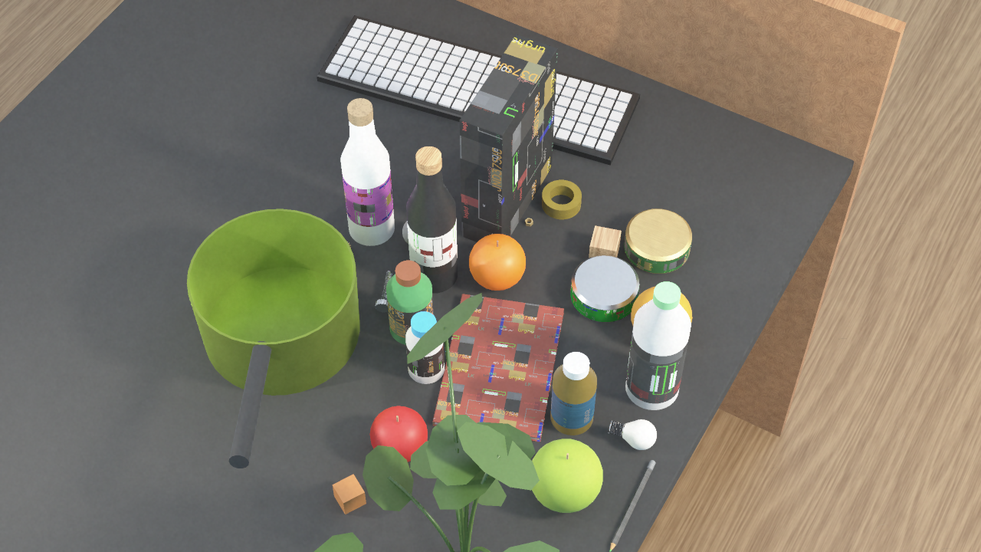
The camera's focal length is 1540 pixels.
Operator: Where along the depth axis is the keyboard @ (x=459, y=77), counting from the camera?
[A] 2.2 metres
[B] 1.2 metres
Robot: A
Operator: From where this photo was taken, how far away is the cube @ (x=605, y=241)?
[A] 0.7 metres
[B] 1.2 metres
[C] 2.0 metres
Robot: C
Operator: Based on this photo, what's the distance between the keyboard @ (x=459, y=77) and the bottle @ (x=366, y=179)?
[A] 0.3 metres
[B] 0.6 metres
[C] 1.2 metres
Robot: A
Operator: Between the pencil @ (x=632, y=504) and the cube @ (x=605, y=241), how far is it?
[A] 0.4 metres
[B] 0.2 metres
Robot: A
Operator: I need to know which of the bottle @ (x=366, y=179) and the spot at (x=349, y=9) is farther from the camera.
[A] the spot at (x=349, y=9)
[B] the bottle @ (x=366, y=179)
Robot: A
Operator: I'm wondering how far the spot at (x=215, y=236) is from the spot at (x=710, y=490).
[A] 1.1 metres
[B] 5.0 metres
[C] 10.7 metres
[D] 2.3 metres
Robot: A
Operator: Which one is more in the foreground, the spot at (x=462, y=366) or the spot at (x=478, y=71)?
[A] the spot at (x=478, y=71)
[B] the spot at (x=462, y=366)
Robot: B
